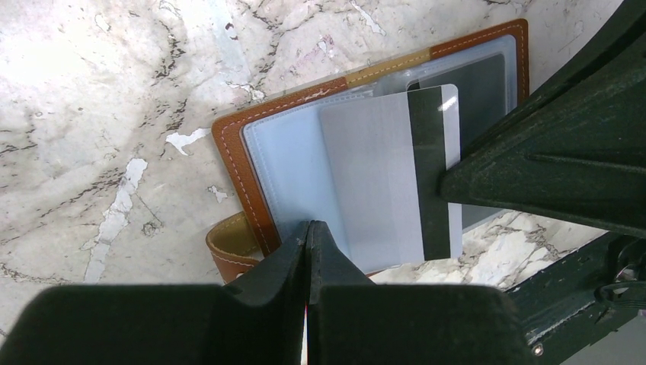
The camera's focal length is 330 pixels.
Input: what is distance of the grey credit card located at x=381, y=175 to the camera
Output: 14.4 centimeters
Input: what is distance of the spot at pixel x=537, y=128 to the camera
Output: 11.5 centimeters
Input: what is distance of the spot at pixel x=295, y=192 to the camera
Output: 14.2 centimeters
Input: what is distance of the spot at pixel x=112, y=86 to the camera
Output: 11.2 centimeters
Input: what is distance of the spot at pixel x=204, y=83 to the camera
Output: 12.2 centimeters
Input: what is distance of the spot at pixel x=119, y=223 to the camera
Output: 12.8 centimeters
